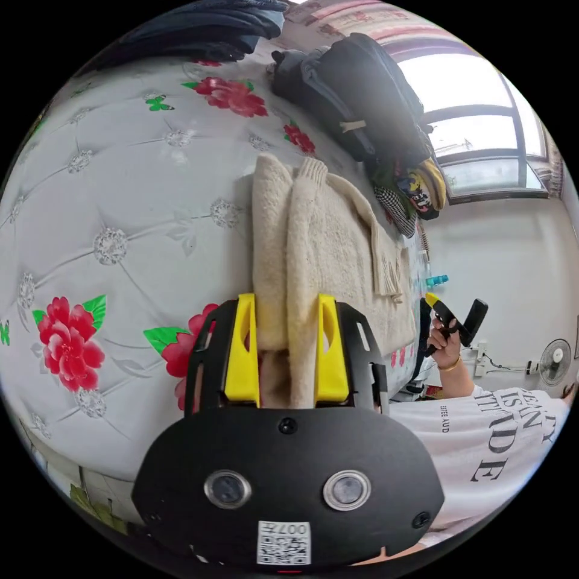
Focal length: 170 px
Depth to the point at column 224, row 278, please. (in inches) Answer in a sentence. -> The depth of the point at column 224, row 278 is 8.1 inches.
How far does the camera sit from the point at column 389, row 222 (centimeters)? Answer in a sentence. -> The camera is separated from the point at column 389, row 222 by 71.1 centimeters.
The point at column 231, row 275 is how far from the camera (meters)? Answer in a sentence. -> Seen from the camera, the point at column 231, row 275 lies at a depth of 0.211 meters.
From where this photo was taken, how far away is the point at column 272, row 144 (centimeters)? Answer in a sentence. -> From the lens, the point at column 272, row 144 is about 26.4 centimeters away.
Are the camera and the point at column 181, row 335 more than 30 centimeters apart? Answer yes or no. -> No
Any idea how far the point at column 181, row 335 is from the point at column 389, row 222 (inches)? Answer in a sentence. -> The point at column 389, row 222 lies at a distance from the point at column 181, row 335 of about 35.6 inches.
